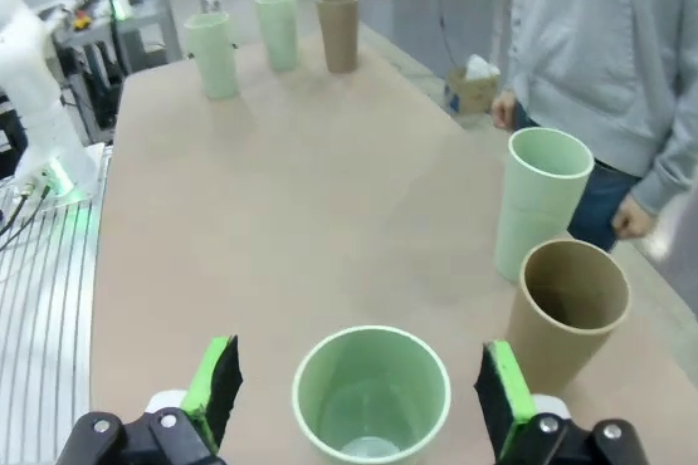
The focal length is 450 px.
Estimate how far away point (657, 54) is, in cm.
51.2
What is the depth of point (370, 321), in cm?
46.3
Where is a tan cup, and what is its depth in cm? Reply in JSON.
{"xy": [574, 295], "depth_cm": 32.7}
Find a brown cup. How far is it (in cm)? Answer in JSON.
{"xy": [336, 6], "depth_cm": 83.7}
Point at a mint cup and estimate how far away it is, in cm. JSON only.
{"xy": [543, 200], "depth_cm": 39.1}
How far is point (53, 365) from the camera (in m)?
0.583
